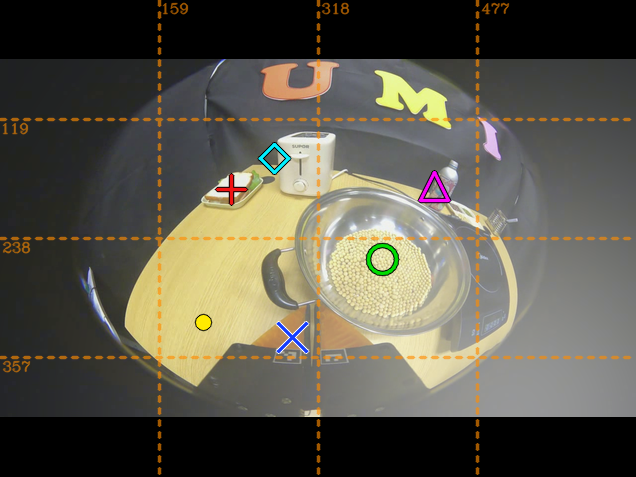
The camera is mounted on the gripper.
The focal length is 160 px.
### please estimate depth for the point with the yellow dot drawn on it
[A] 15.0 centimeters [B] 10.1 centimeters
A

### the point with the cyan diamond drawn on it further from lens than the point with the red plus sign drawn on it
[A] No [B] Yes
B

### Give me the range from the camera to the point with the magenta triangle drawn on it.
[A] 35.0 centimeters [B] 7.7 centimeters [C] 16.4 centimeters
A

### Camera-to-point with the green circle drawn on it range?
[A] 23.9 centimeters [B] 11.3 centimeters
A

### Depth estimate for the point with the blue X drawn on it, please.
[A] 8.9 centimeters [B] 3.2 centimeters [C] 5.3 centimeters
A

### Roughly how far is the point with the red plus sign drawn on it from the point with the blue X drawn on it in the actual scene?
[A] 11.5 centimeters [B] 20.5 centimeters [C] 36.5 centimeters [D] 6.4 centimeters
C

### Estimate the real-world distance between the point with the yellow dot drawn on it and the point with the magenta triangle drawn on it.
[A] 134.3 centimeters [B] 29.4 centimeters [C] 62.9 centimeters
C

